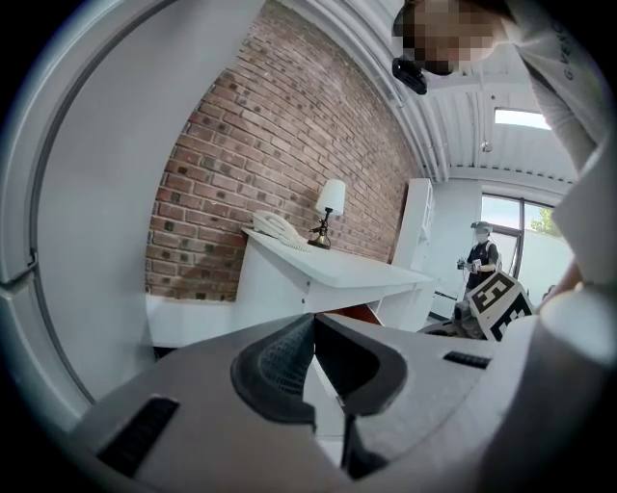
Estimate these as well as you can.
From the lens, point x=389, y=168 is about 133.8 cm away.
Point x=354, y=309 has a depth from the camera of 47.5 cm.
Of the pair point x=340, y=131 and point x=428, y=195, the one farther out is point x=428, y=195.
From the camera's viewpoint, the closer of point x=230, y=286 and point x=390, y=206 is point x=230, y=286.
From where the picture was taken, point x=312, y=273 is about 19.4 cm away.
